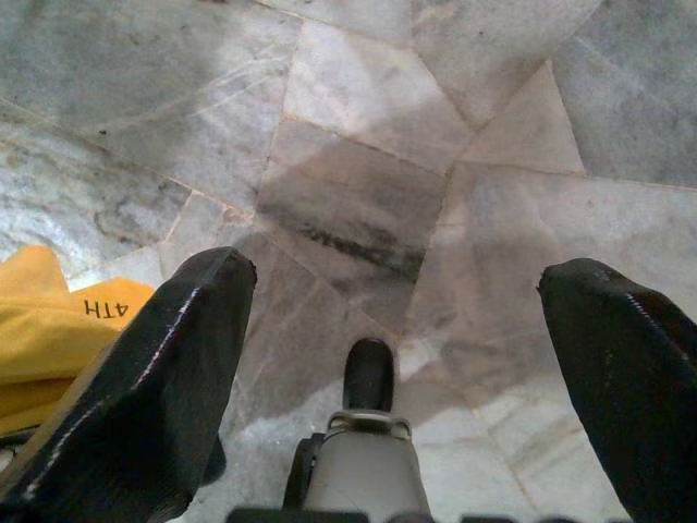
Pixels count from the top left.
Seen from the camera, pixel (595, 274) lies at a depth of 0.087 metres.
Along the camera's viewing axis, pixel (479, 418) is 0.640 metres out.
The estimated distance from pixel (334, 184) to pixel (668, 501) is 0.632 metres.
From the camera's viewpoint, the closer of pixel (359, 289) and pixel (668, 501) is pixel (668, 501).
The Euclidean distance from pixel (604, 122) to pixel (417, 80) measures 0.290 metres.
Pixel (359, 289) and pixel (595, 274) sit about 0.576 metres from each other.
